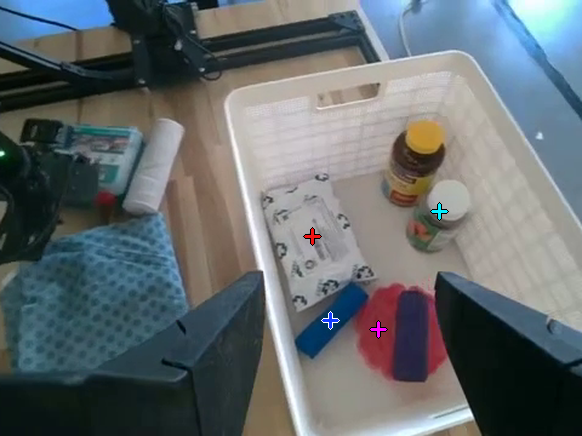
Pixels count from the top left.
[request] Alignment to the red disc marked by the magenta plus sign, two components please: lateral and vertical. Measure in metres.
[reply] 0.066 m right / 0.255 m down.
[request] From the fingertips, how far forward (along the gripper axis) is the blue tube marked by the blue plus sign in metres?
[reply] Roughly 0.339 m.
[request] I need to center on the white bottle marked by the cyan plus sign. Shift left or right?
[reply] Right.
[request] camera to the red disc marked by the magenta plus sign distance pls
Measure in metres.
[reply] Roughly 0.506 m.
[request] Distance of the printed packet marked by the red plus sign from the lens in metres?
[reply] Roughly 0.539 m.
